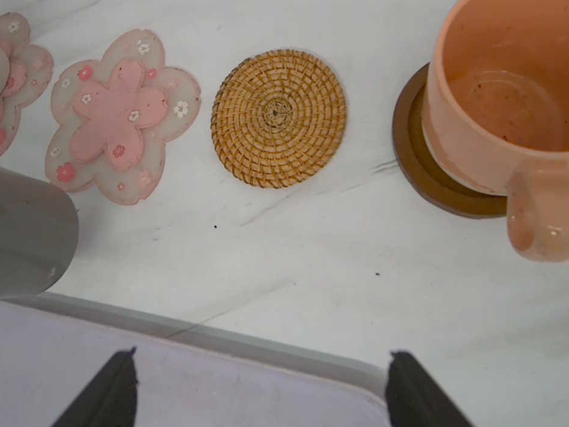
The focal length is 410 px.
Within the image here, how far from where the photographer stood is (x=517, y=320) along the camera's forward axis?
0.260 metres

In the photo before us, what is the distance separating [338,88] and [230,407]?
8.65 inches

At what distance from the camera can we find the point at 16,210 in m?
0.228

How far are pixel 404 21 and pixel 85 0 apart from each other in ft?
1.017

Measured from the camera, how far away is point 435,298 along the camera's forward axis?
0.271 meters

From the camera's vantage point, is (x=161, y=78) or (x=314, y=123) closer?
(x=314, y=123)

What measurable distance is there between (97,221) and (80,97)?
11.5 cm

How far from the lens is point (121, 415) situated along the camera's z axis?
9.1 centimetres

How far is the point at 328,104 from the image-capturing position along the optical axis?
0.299 meters

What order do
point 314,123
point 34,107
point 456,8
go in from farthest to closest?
point 34,107 → point 314,123 → point 456,8

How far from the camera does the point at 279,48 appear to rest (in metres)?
0.320

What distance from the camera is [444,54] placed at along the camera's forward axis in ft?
0.661

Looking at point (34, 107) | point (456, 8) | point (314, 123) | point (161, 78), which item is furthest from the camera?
point (34, 107)

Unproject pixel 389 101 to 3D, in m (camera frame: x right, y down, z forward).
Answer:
(0.076, -0.079, 0.296)

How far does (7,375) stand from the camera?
32.3 cm

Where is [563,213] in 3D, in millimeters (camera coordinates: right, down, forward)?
(116, -2, 179)

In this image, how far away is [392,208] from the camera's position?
28.4cm

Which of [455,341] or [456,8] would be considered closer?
[456,8]

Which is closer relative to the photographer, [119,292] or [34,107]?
[119,292]

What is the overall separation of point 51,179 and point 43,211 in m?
0.118

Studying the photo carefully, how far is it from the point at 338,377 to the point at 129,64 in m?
0.292

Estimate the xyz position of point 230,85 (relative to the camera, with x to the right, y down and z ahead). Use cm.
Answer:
(-4.5, -9.9, 31.9)

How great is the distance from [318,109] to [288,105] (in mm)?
25
